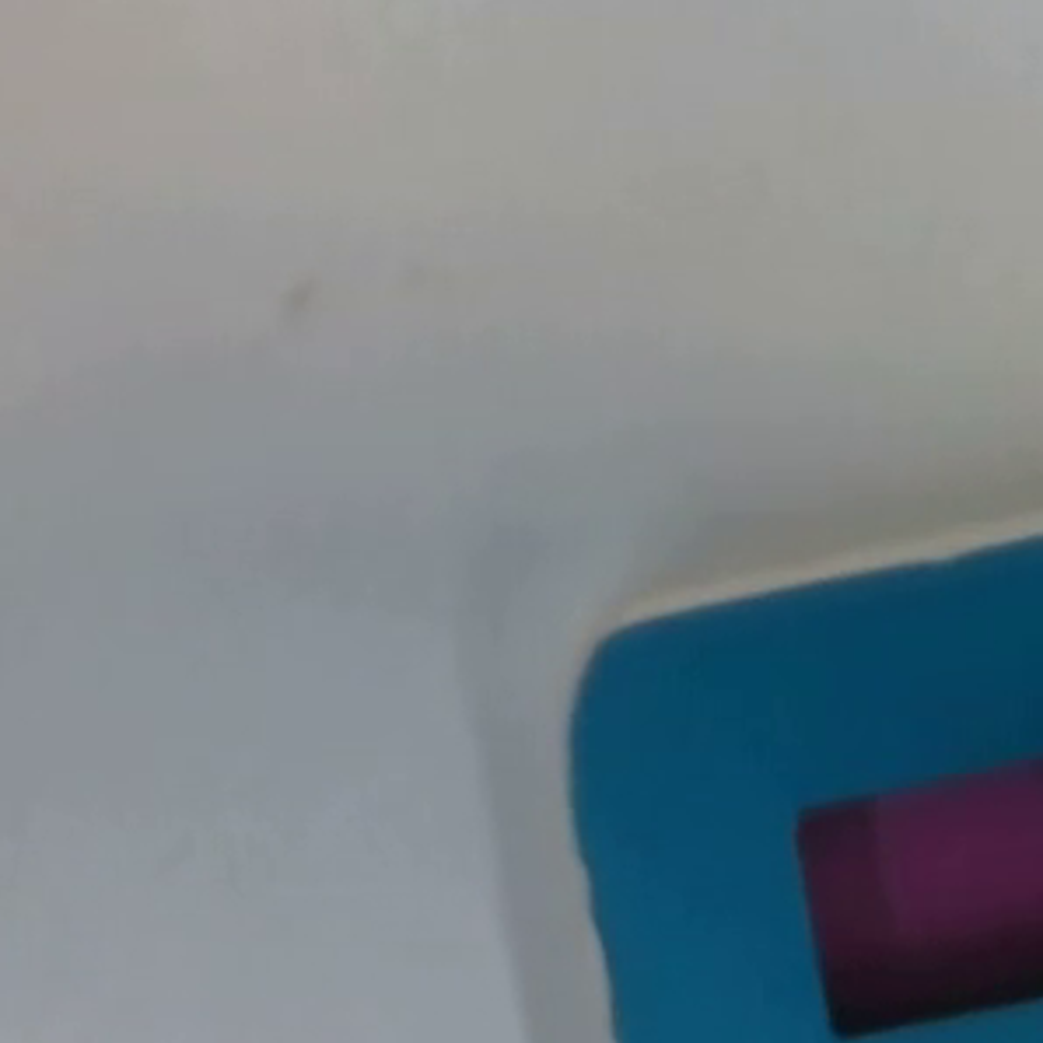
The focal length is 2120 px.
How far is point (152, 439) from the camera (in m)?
0.130
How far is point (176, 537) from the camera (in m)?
0.131
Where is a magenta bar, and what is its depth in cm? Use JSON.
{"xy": [974, 894], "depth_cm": 13.0}
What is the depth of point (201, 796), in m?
0.133
